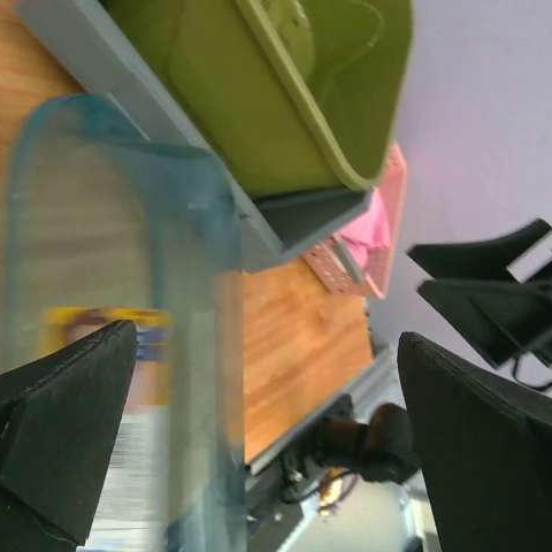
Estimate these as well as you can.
If an object at the centre and the grey bin at (77, 29) were listed from left to right, would the grey bin at (77, 29) be listed after or before the centre object? Before
Is the strip of image to the left of the grey bin at (77, 29) narrower than the strip to its right? Yes
